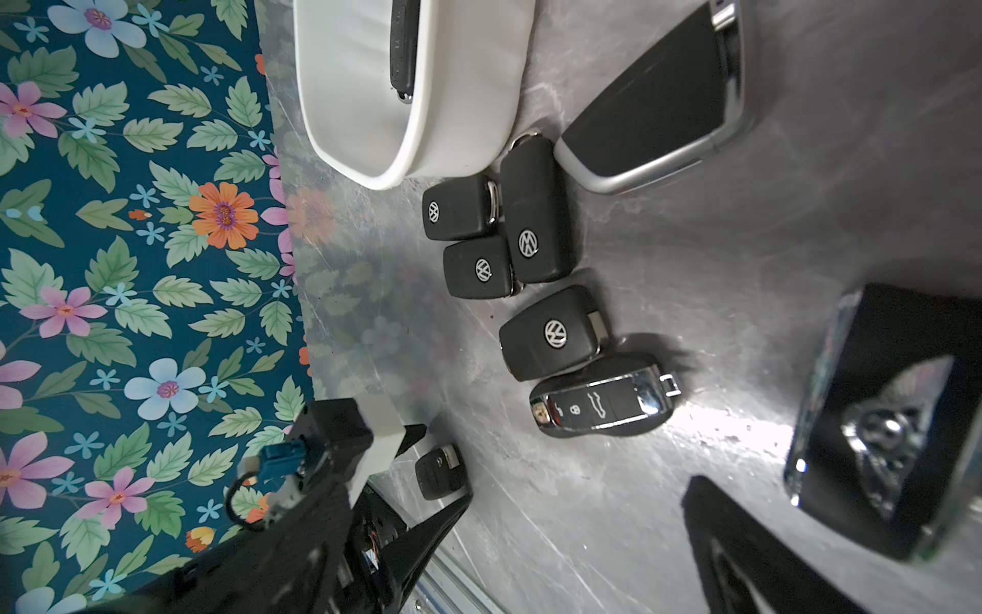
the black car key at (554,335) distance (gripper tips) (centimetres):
7.6
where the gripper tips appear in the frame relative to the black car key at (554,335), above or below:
below
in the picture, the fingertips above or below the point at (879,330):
below
